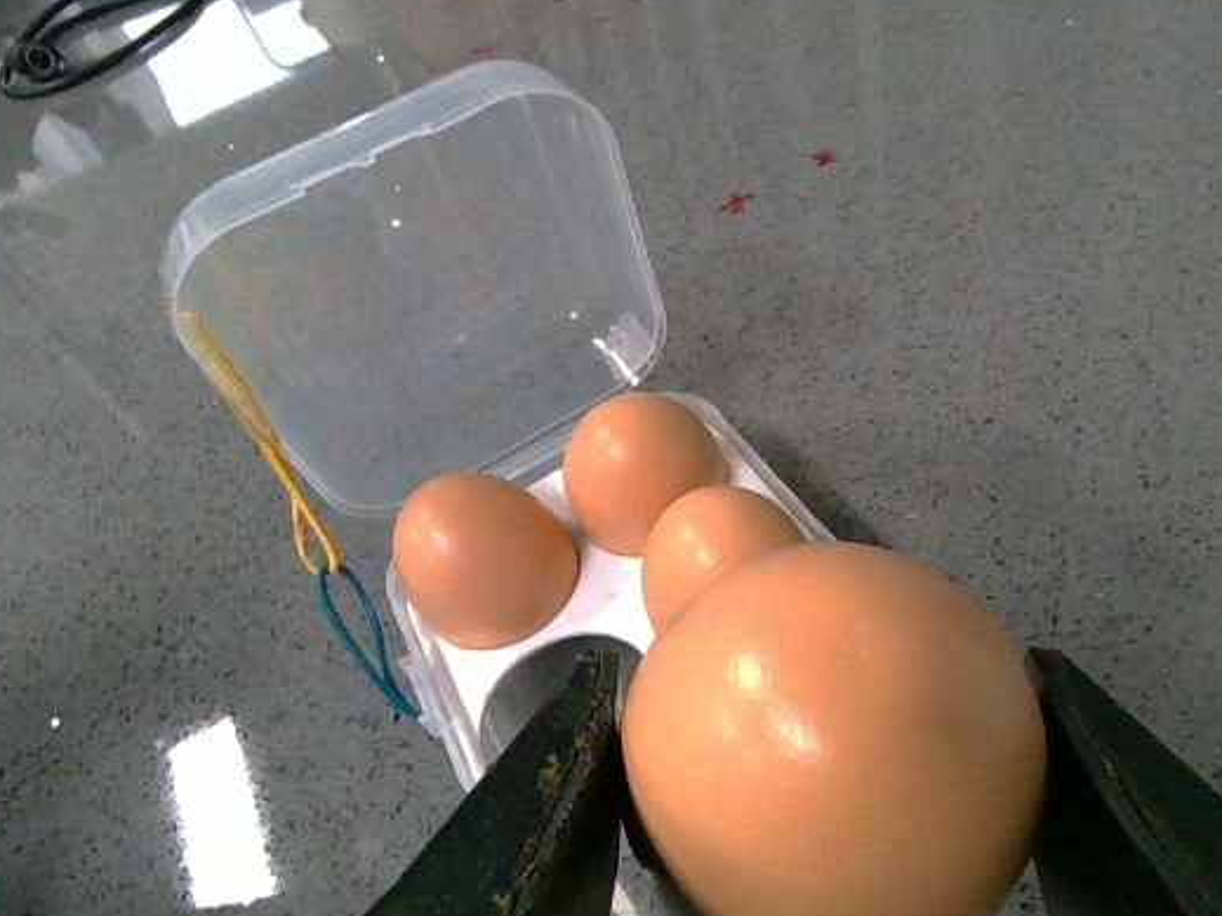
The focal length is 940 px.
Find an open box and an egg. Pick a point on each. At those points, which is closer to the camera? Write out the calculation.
Open box: pixel (443, 709), depth ~ 21.5 cm
Egg: pixel (829, 757), depth ~ 7.8 cm
Compare the depths: 7.8 < 21.5
Closer to the camera: egg
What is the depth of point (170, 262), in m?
0.186
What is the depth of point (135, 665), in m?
0.297
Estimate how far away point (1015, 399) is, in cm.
28.6
